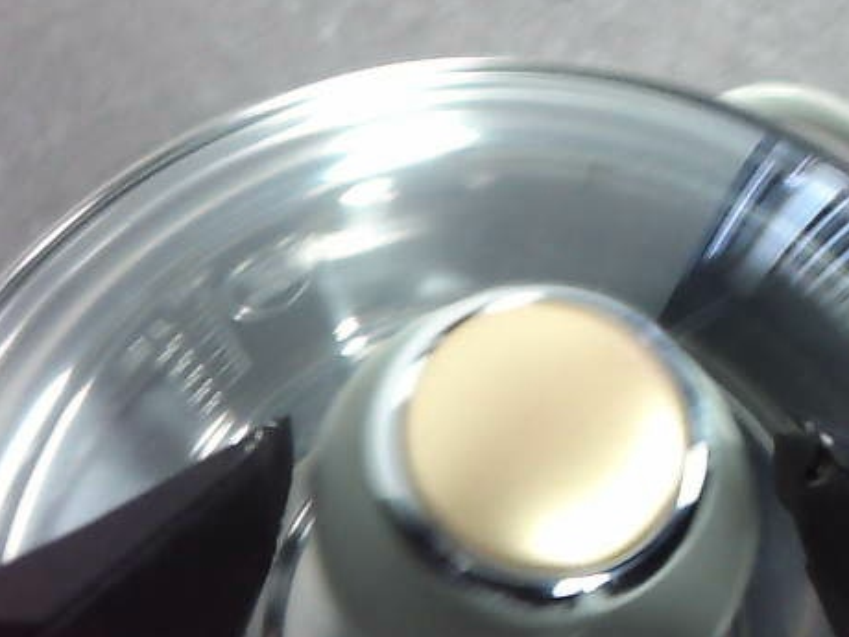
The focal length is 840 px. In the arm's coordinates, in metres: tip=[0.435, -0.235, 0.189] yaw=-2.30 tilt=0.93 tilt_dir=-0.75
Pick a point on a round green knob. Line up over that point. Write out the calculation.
Round green knob: at (543, 468)
Where the gripper would land: (537, 443)
Error right in the picture ≈ 0.000 m
Error up in the picture ≈ -0.011 m
Picture right, in the arm's axes = (cos(yaw), sin(yaw)) = (cos(-2.30), sin(-2.30)) = (-0.666, -0.746)
Picture up, in the arm's axes = (-sin(yaw), cos(yaw)) = (0.746, -0.666)
Move = error right × picture right + error up × picture up = 0.000 × (-0.666, -0.746) + (-0.011) × (0.746, -0.666) = (-0.008, 0.007) m
Goal = tip + move = (0.435, -0.235) + (-0.008, 0.007) = (0.427, -0.228) m
Distance to move = √((-0.008)² + 0.007²) = 0.011 m
Lined up already (within 0.02 m)? 0.011 < 0.02, so yes
